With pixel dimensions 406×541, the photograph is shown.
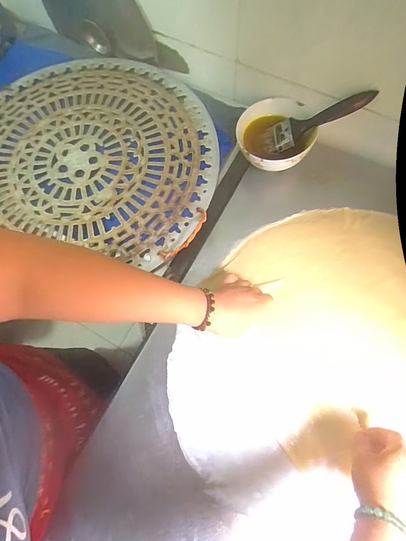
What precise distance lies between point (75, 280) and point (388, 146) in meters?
0.58

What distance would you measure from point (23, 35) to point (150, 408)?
0.85 meters

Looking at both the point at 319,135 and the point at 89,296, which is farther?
the point at 319,135

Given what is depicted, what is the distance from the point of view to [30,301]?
0.29 metres

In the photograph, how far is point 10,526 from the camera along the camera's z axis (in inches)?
8.00

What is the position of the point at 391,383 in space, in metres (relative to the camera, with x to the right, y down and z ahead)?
(0.275, 0.165, 0.459)

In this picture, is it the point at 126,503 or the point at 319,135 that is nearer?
the point at 126,503

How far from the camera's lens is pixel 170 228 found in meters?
0.54

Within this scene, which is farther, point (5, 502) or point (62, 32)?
point (62, 32)

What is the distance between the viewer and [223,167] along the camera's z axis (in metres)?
0.58

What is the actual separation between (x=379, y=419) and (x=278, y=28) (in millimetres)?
634

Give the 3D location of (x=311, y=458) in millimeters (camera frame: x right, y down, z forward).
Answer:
(147, 255, 426)

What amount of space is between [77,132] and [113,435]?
1.810 feet

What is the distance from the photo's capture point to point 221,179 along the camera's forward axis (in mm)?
579

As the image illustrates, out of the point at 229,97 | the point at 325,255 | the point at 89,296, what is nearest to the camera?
the point at 89,296

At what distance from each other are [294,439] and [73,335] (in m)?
1.07

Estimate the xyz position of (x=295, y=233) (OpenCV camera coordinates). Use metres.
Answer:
(0.162, -0.064, 0.548)

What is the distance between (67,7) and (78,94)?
0.567 ft

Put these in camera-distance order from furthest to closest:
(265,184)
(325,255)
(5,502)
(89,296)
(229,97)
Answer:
(229,97) → (265,184) → (325,255) → (89,296) → (5,502)

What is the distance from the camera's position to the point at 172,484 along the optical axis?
445 millimetres

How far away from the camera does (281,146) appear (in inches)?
21.88

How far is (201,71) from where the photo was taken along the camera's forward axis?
2.039 ft

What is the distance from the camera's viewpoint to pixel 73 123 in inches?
24.48
